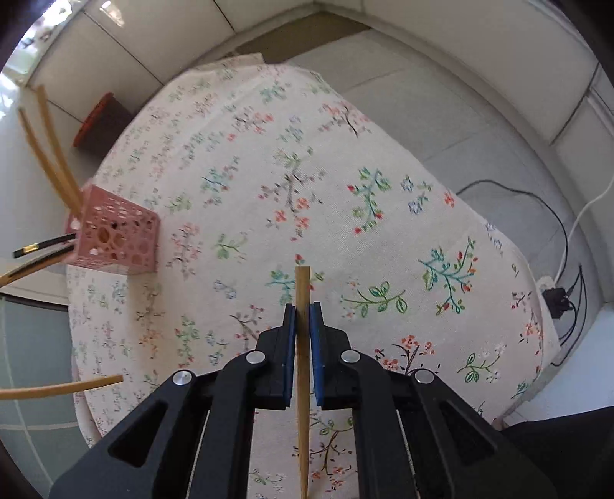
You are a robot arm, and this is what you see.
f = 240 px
Looking through the camera, point (314, 202) is about 18.2 cm away.
Looking through the camera, point (218, 427) is about 4.7 cm away.
Looking through the camera, point (200, 276) is about 20.0 cm away.
Looking through the camera, point (121, 267) is about 19.2 cm away.
Looking through the camera, point (167, 271) is about 21.5 cm away.
Looking through the camera, point (332, 350) is about 8.6 cm away.
The picture puts point (111, 212) at a depth of 17.1 cm.
